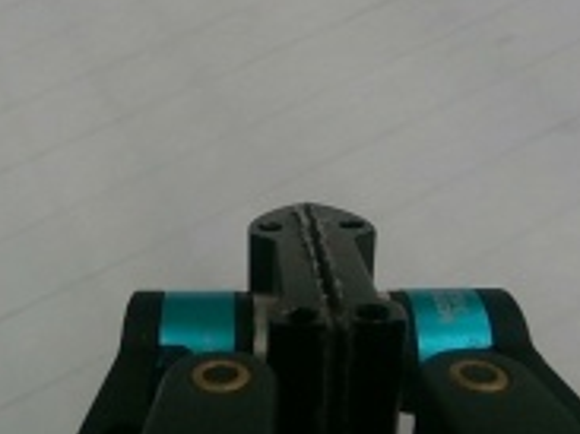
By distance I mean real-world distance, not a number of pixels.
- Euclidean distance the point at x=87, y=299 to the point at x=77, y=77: 68 mm
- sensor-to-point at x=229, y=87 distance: 182 mm
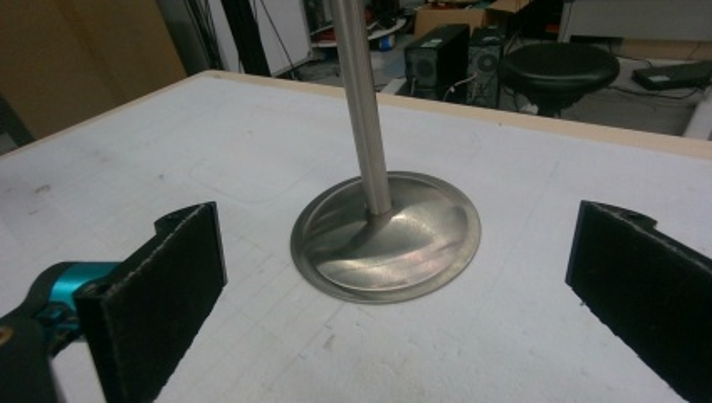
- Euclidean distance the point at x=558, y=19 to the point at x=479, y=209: 2746 mm
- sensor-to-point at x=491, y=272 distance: 239 mm
